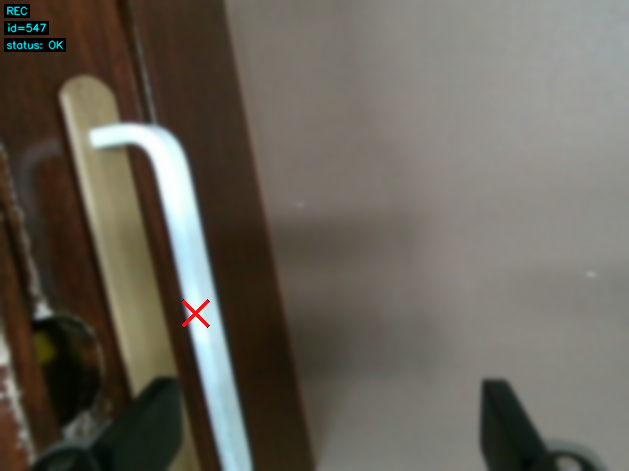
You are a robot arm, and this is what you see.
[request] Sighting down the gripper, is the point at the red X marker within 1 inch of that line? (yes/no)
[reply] No.
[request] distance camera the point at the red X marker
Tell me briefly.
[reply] 7.9 inches or so.
